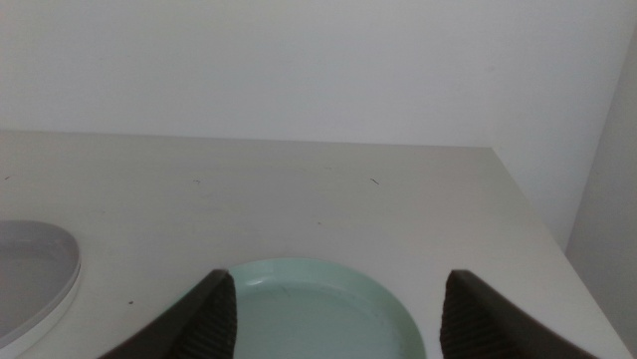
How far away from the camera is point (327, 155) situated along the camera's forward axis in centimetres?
62.5

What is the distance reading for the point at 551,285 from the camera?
37.6 cm

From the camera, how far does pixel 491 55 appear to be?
23.29 inches

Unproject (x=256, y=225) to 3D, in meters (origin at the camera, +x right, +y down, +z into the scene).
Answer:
(-0.057, 0.045, 0.457)

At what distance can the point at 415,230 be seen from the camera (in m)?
0.451

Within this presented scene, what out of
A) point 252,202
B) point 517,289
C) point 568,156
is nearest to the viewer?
point 517,289

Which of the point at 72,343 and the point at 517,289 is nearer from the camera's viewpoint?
the point at 72,343

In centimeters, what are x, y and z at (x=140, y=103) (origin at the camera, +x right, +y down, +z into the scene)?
(-24.9, -11.4, 65.6)

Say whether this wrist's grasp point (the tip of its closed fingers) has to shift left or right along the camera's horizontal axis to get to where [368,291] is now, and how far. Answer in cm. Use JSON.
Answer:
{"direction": "right", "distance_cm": 3.6}

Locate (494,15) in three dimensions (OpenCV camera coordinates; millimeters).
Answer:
(229, -209, 569)

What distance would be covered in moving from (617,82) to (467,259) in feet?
1.257

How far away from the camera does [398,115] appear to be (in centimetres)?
63.7

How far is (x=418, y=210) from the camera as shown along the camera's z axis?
19.14 inches

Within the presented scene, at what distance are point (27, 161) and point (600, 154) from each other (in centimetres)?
78.1

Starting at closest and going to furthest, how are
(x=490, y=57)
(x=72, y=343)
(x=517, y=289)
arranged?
(x=72, y=343) → (x=517, y=289) → (x=490, y=57)

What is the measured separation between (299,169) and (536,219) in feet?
0.921

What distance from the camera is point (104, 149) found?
2.093 feet

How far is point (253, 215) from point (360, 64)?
0.267m

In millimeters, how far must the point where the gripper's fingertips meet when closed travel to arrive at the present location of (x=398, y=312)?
216

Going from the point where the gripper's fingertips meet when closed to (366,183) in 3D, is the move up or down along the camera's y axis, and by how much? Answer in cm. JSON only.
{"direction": "up", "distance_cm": 2.9}

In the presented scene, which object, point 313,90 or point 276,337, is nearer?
point 276,337

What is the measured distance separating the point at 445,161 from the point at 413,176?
2.76 inches

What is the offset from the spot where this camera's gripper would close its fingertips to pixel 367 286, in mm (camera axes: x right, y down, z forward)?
(36, 49, 228)

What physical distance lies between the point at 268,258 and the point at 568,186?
50.5cm

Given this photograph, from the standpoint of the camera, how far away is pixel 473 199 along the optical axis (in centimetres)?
51.0

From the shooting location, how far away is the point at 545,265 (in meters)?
0.402

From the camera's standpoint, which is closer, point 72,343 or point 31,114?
point 72,343
